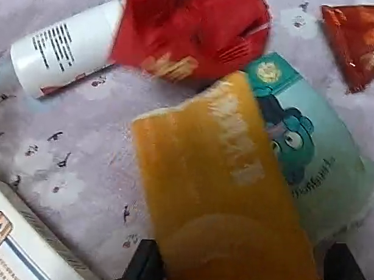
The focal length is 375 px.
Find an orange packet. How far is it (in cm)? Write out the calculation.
Pixel: (237, 245)
Endpoints: (163, 261), (299, 223)
Size in pixels = √((299 − 163)² + (261 − 223)²) = 141 px
Actual size ≈ 4.1 cm
Distance from the camera = focal length × actual size ÷ size in pixels = 375 × 4.1 ÷ 141 = 10.9 cm
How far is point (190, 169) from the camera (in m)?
0.113
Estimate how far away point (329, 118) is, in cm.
14.5
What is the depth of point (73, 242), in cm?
13.7
